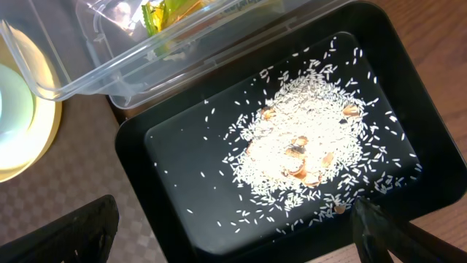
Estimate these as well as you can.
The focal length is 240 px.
1. How far to the left or right of where the gripper is pointing is the black tray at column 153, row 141? No need to be exact.
9 centimeters left
2. Give me the range from the camera to the black tray. No need to be exact.
~27 centimeters
